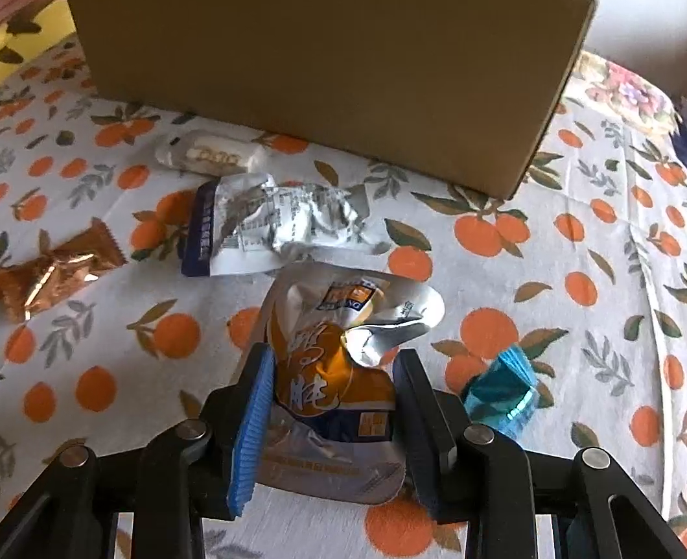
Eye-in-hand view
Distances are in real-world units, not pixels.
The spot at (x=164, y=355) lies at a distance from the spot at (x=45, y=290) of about 67 mm.
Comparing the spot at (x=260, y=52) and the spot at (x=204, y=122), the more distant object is the spot at (x=204, y=122).
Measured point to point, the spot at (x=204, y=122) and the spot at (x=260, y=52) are 73 mm apart.
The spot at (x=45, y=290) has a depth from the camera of 145 mm.
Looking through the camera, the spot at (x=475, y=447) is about 75 mm away.
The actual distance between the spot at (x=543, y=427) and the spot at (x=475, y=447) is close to 91 mm.
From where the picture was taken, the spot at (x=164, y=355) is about 151 mm away.
